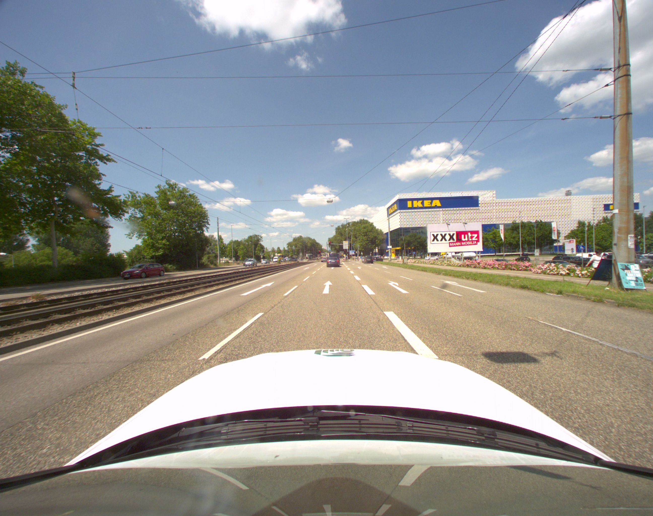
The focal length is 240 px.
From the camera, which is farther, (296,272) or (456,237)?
(456,237)

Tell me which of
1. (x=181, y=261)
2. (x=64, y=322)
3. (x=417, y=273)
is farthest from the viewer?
(x=181, y=261)

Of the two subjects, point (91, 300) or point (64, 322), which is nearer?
point (64, 322)

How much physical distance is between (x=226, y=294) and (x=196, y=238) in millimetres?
38259

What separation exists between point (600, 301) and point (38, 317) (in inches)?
654

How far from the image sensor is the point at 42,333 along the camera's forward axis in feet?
17.2

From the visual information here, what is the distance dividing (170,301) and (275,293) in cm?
365

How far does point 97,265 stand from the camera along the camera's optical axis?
27.3 m

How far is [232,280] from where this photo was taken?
54.8 feet

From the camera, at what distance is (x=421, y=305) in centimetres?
727

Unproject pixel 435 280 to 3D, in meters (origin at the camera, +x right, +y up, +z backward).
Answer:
(6.13, -1.39, -14.34)

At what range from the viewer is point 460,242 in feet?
119

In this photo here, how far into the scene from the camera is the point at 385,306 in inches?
280

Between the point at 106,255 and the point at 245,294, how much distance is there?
1179 inches

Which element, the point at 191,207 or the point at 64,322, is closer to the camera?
the point at 64,322

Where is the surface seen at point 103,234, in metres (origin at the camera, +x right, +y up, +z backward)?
(-26.10, 2.51, -28.04)

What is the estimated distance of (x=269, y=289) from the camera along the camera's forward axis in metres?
11.7

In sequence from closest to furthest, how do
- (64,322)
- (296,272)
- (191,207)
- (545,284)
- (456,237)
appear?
(64,322), (545,284), (296,272), (456,237), (191,207)

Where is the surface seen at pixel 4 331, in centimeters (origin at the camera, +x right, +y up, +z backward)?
(-786, -178, -588)

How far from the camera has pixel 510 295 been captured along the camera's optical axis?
8.95 metres

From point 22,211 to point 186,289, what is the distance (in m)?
21.7

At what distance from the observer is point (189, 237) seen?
39534mm

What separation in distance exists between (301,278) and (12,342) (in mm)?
13111
